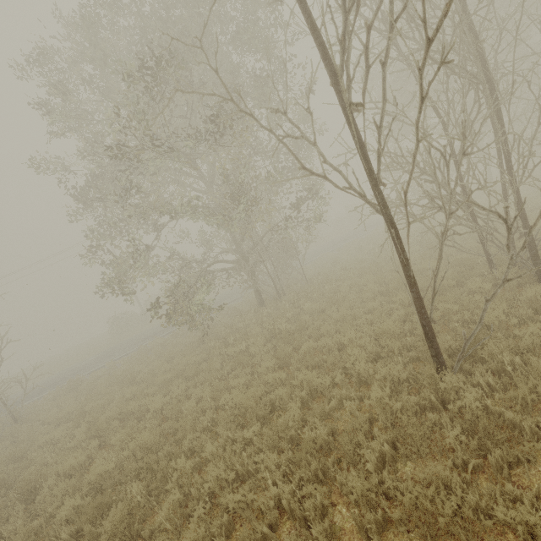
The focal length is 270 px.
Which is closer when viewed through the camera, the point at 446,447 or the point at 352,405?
the point at 446,447

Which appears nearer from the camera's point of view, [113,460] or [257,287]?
[113,460]

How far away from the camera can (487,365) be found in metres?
4.79

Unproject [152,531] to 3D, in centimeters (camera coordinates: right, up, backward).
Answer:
(-202, -448, -464)

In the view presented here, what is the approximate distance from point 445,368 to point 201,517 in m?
4.91

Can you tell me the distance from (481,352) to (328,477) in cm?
349

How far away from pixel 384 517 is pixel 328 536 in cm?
77

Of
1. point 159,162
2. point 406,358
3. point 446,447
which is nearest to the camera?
point 446,447

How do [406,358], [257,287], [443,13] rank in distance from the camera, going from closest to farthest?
[443,13], [406,358], [257,287]

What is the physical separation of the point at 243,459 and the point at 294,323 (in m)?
6.52

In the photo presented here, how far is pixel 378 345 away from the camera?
7.02m

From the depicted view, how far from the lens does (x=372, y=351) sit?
681 centimetres

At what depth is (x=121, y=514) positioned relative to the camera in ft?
15.0

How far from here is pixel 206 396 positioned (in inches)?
333

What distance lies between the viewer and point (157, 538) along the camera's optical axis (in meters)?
4.18

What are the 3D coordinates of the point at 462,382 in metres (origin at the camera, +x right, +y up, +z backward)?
(3.33, -1.94, -4.68)

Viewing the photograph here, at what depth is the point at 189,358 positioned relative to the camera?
447 inches

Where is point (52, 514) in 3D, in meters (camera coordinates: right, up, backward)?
(-4.74, -5.31, -5.89)

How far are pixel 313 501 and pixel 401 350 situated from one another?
378cm

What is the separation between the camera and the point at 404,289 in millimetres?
9430

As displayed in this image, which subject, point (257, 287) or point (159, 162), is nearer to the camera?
point (159, 162)

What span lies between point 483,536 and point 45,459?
448 inches

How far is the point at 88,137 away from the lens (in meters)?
12.6
